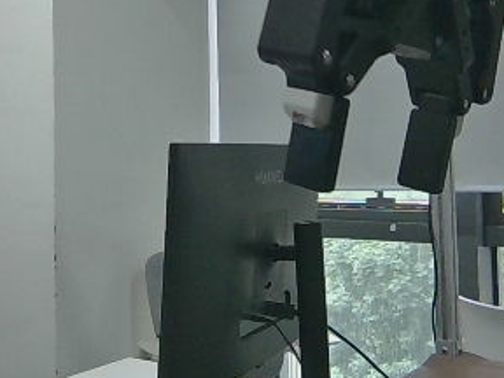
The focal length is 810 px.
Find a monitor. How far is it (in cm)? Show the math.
Location: (231, 310)
Endpoints: (242, 144), (242, 375)
Span in the image = 375 − 144 = 231 px
True span ≈ 31.5 cm
Distance from the camera = focal length × true span / span in the image = 810 × 31.5 / 231 = 110.5 cm
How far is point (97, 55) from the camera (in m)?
2.47
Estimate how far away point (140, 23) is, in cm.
266.2
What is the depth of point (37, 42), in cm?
234.3
